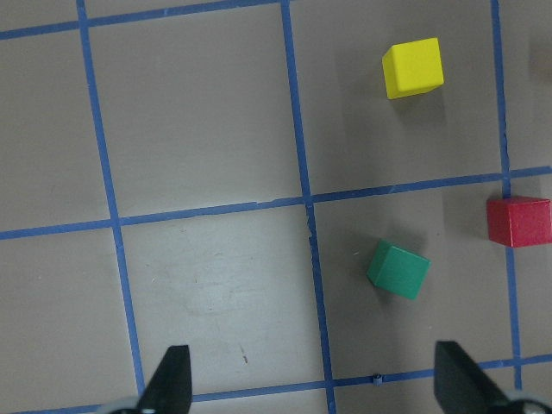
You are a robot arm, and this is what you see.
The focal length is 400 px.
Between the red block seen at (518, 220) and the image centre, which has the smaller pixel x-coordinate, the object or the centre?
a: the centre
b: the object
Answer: a
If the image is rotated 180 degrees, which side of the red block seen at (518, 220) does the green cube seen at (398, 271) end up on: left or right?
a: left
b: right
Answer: b
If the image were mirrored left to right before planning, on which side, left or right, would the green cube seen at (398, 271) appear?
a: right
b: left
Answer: b
